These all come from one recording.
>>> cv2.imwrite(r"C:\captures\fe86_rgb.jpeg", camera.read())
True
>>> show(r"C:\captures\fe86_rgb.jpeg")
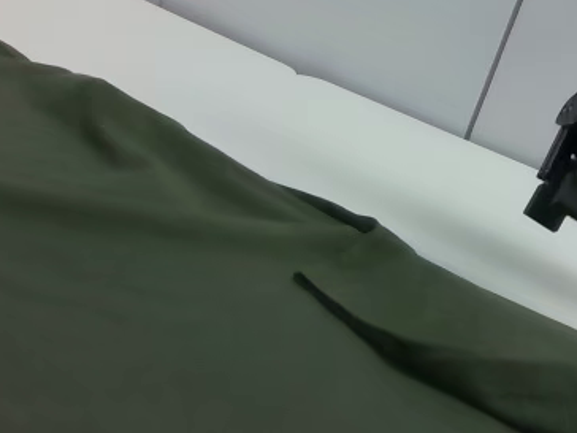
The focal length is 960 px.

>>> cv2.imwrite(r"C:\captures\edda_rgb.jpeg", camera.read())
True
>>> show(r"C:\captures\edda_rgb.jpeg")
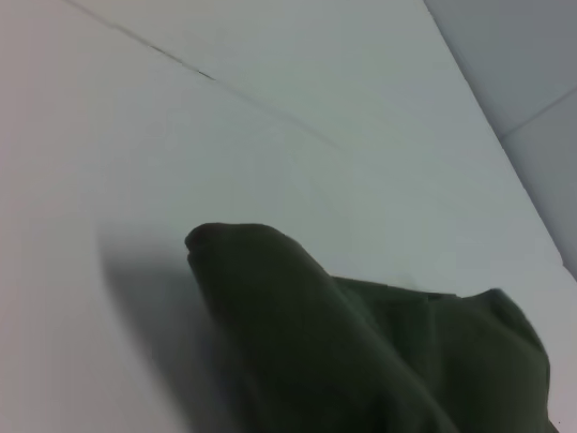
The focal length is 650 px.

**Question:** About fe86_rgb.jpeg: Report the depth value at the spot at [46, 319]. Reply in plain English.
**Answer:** Its depth is about 448 millimeters.

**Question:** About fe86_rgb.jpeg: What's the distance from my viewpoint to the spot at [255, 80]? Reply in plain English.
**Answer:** About 937 millimeters.

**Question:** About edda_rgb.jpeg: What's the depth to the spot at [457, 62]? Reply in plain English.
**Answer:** 952 millimeters from the camera.

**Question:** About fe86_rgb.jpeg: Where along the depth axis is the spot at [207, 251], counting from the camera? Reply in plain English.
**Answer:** It's roughly 555 millimeters from the lens.

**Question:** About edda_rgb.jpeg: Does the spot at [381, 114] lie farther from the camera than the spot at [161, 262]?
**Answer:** Yes.

